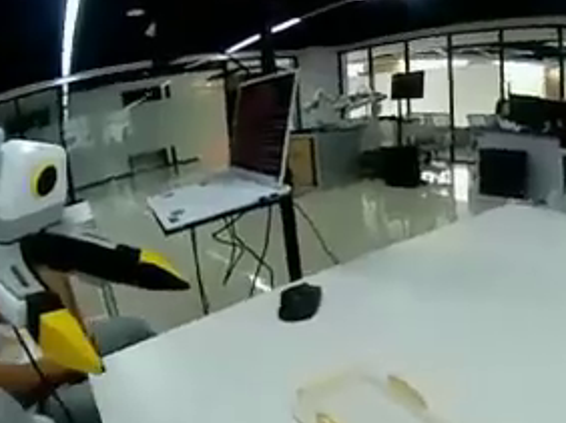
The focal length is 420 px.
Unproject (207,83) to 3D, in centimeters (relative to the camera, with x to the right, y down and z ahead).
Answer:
(-120.4, -195.9, 621.7)

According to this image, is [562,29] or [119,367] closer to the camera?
[119,367]

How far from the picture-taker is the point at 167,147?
610.6 cm

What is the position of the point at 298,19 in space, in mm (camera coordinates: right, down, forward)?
(91, -2754, 5615)

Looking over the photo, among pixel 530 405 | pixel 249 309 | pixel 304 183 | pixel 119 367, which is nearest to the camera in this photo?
pixel 530 405

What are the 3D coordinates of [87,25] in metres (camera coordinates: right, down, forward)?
(-2.491, -2.309, 4.446)

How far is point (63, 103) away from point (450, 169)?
5450 millimetres

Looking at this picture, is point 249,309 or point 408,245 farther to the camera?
point 408,245

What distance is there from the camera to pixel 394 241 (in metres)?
3.184

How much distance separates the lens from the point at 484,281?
2.195 feet

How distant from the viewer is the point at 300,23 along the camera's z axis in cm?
582.8

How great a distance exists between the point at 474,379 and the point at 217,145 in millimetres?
6191

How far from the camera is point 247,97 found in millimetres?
1015

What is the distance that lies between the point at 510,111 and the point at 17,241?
5.388 meters

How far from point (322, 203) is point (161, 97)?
3119mm

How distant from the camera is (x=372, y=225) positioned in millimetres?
3619

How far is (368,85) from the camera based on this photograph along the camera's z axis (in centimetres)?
589.1

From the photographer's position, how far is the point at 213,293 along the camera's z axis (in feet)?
8.736

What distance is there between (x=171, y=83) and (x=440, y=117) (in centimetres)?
390.2

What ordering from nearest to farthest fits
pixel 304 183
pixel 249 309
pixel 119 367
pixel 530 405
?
pixel 530 405
pixel 119 367
pixel 249 309
pixel 304 183

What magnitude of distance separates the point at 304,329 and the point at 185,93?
6042 mm

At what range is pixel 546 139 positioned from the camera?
3.660 m

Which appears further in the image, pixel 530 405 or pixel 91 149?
pixel 91 149
